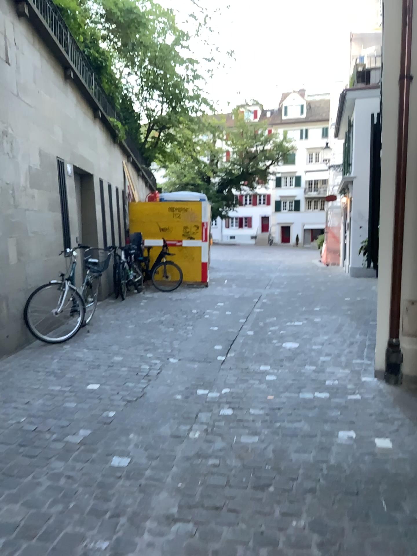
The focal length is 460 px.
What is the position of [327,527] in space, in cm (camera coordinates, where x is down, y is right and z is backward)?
(111, 52, -200)

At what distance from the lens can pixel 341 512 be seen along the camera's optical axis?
2.11 metres

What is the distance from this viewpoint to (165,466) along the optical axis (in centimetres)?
255

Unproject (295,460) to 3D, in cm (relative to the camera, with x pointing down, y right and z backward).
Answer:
(106, 49, -260)

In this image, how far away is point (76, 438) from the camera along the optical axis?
2.82m

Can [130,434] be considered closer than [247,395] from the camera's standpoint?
Yes

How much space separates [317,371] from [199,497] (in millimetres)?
2259

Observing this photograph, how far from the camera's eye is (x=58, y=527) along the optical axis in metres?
1.97

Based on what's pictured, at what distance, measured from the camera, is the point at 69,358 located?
461 cm

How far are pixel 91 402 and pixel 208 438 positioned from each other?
1.03 metres

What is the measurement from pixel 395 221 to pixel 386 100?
1.02m

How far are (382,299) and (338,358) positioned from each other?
3.42 ft

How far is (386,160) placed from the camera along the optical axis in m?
3.79

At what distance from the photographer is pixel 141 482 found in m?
2.37

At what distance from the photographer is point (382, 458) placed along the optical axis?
260 centimetres

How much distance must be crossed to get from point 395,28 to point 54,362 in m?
4.18

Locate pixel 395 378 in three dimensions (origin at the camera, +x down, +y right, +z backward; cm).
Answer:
(87, 155, -382)

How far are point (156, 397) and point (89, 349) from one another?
1616 millimetres

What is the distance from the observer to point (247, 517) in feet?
6.85
